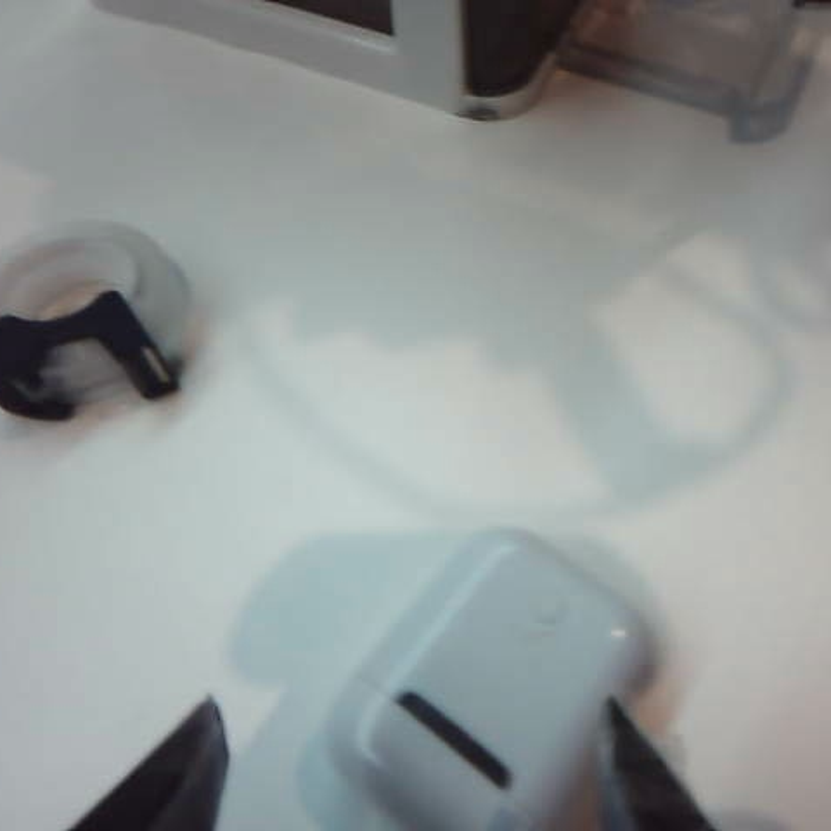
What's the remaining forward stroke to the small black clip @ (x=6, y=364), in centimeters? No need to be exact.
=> About 9 centimetres along the axis.
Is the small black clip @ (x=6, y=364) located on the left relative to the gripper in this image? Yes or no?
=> yes
